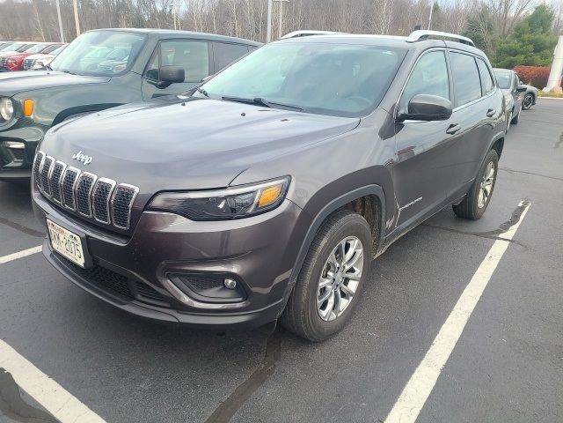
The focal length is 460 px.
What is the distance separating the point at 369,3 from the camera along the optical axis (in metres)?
50.6

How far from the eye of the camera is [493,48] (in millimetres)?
40281

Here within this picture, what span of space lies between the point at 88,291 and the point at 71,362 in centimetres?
41

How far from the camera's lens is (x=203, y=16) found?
172 ft

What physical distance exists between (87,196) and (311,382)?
1.51 m

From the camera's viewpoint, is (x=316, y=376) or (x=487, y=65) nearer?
(x=316, y=376)

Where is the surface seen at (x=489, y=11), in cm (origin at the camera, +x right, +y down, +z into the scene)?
(1818, -1741, 3981)

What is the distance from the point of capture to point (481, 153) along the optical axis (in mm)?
4496

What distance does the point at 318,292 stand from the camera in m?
2.59

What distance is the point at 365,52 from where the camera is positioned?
134 inches

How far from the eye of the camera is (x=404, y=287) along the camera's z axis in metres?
3.53

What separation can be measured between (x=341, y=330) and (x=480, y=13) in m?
45.4

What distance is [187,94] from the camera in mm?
3795

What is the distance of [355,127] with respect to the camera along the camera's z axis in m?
2.74

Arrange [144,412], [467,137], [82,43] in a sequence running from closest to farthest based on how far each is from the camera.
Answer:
[144,412], [467,137], [82,43]

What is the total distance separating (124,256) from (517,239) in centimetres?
401

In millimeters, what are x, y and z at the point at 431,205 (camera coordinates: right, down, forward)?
(1225, -47, 3721)

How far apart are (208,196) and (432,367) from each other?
1628 mm

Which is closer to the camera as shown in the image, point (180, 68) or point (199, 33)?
point (180, 68)

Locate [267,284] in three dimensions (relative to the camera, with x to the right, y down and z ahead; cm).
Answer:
(-7, 35, 221)

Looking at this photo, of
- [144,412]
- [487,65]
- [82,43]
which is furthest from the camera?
[82,43]

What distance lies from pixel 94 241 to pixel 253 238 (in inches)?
32.1
